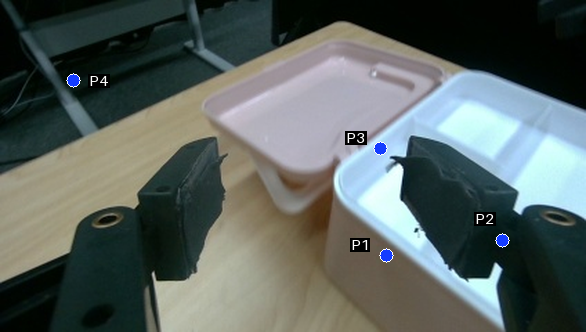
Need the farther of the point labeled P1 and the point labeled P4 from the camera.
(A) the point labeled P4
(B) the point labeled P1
A
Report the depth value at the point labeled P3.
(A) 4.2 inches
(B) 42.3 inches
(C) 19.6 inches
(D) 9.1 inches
D
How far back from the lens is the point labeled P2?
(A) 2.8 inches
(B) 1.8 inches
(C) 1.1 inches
A
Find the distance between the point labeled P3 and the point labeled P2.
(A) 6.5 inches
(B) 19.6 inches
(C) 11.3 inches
A
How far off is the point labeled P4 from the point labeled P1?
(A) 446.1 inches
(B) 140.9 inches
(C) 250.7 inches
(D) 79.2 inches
D
